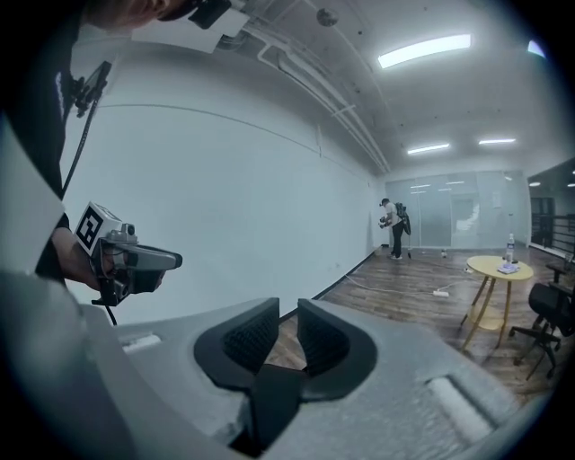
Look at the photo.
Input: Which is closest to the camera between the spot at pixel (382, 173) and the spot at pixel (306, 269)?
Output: spot at pixel (306, 269)
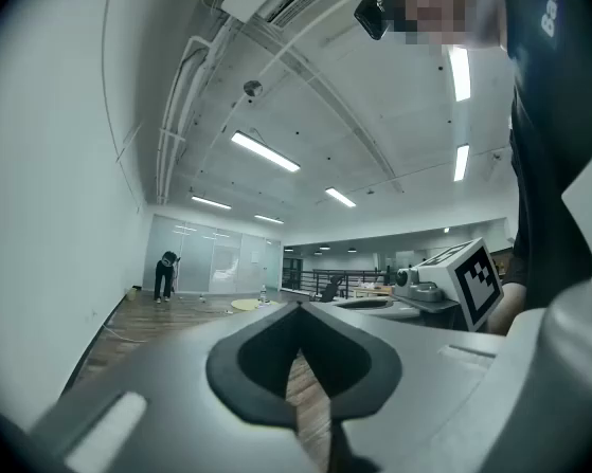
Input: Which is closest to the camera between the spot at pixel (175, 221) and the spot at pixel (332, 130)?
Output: spot at pixel (332, 130)
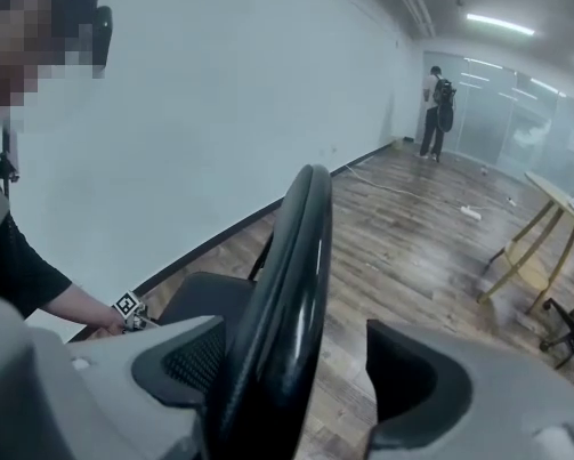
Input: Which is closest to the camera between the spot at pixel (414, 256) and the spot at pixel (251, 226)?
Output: spot at pixel (414, 256)
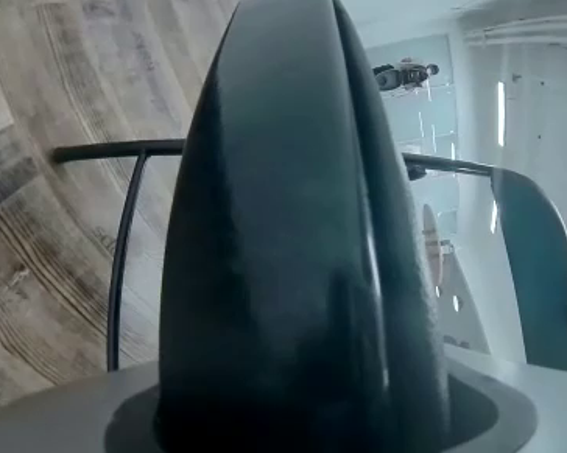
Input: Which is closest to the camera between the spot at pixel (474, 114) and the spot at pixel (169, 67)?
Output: spot at pixel (169, 67)
